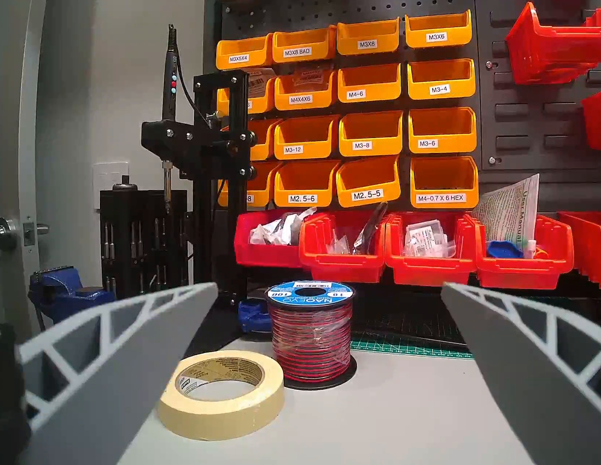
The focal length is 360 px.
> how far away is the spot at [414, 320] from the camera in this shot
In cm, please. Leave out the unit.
51
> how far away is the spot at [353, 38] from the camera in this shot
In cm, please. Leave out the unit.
48
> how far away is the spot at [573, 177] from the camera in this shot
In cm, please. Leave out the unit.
47
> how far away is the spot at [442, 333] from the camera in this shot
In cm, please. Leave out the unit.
46
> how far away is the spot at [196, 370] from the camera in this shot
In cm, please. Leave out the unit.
36
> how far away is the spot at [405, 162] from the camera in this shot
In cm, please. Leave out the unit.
50
